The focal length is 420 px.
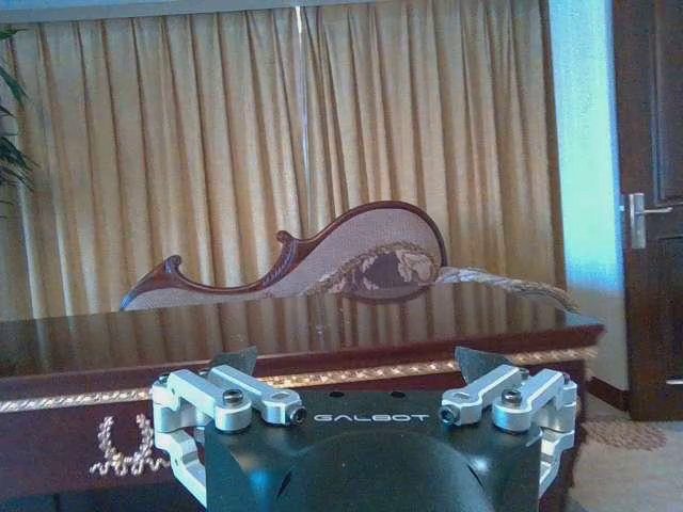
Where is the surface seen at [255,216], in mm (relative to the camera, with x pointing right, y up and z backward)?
(-505, 270, -2623)

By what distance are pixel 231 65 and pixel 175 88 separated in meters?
0.37

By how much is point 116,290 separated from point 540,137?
2864 millimetres

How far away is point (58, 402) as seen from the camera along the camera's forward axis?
1.617ft

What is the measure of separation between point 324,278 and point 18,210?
79.98 inches

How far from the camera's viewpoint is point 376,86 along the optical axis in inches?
103.92

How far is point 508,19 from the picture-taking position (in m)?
2.65

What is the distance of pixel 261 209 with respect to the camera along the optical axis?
8.584ft

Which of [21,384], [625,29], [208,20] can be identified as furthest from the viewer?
[208,20]

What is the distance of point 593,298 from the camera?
206.8cm

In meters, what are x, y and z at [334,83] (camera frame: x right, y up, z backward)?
(-0.010, 1.103, -2.617)

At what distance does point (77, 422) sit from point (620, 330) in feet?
6.96

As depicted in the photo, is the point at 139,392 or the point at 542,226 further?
the point at 542,226

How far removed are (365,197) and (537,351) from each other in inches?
87.17

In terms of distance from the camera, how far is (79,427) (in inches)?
19.55

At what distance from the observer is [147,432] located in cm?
49.4

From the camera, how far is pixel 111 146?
2554 millimetres

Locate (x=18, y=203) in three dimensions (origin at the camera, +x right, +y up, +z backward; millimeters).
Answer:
(-1944, 342, -2535)

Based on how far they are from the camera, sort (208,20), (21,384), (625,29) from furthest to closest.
(208,20) > (625,29) > (21,384)

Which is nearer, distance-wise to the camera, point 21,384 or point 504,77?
point 21,384

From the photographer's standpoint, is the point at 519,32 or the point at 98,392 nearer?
the point at 98,392

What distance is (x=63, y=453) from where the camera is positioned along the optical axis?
1.633ft

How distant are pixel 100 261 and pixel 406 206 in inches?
74.99
